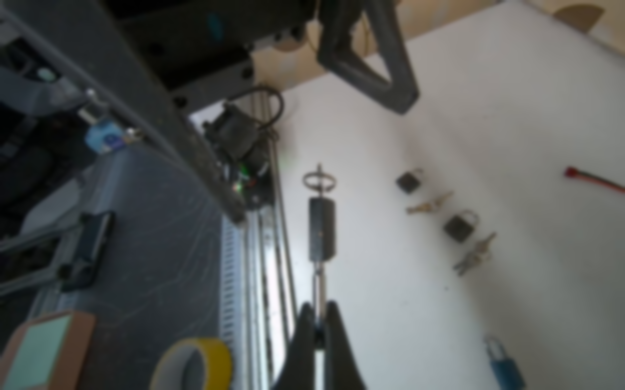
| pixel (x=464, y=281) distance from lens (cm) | 30.8 |
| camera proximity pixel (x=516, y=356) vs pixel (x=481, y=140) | pixel (x=516, y=356) |
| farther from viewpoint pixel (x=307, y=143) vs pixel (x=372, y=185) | pixel (x=307, y=143) |
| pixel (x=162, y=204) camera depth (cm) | 52.7 |
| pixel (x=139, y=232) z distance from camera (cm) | 50.1 |
